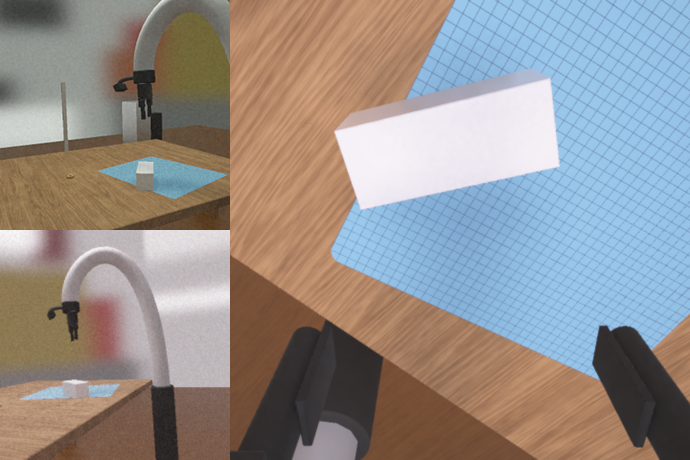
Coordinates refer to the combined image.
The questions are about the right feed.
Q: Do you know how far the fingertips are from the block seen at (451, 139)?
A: 6.5 in.
